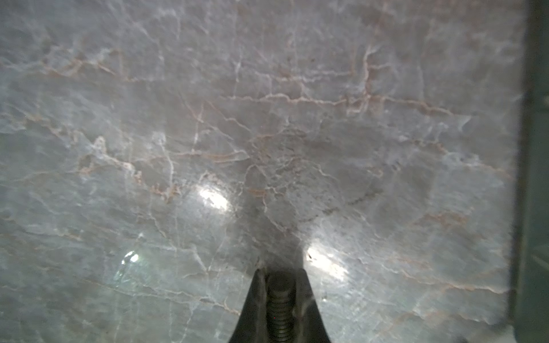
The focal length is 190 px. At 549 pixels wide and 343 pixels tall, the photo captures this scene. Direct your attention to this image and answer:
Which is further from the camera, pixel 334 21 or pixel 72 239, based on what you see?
pixel 72 239

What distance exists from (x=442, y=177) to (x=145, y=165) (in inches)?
5.12

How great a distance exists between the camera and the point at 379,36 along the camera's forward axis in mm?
69

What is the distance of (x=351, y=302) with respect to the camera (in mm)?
105

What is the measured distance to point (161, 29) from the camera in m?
0.068

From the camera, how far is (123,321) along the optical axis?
107 millimetres

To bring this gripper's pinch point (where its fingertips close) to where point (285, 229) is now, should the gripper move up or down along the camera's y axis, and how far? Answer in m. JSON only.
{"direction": "up", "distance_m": 0.024}

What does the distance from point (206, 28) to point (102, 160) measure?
2.64 inches

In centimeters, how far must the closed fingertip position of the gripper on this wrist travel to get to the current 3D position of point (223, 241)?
3.3

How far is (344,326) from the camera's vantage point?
11.0 cm

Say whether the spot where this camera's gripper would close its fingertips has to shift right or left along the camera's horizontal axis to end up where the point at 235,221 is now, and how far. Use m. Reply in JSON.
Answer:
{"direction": "left", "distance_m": 0.020}

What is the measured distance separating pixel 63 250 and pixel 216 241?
75 millimetres

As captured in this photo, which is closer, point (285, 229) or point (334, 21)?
point (334, 21)

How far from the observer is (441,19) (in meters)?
0.068

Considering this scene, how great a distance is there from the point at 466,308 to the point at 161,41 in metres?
0.192

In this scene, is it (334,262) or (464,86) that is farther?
(334,262)

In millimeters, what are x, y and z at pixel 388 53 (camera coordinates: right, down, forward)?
(40, -40, 71)

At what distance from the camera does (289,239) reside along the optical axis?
0.093 meters

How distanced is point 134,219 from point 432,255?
146 millimetres

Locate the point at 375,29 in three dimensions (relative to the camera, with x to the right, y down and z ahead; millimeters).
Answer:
(34, -47, 69)

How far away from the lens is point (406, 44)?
0.070 metres

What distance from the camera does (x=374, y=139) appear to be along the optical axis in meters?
0.080

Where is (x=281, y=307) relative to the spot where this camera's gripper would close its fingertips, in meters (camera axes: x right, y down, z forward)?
(0.001, 0.000, -0.019)

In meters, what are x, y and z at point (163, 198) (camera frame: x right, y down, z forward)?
(-0.053, 0.013, 0.087)

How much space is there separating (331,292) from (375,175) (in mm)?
64
